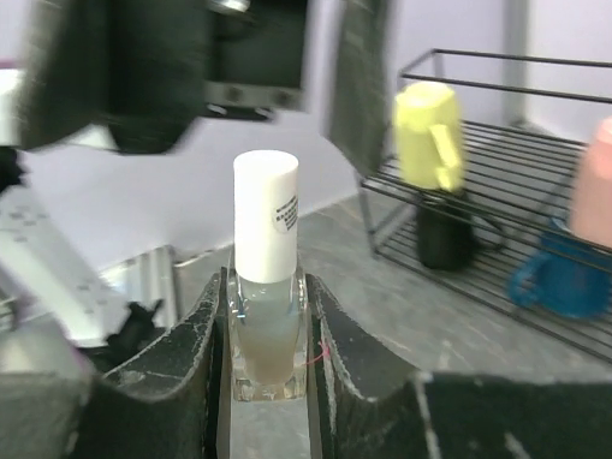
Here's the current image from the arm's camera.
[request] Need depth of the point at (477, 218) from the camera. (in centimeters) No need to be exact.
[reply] 66 cm.
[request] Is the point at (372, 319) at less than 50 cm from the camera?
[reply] No.
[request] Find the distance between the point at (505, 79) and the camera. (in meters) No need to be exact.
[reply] 0.90 m.
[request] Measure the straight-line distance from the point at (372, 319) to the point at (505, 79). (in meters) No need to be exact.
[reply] 0.56 m.
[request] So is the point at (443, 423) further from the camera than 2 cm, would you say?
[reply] Yes.
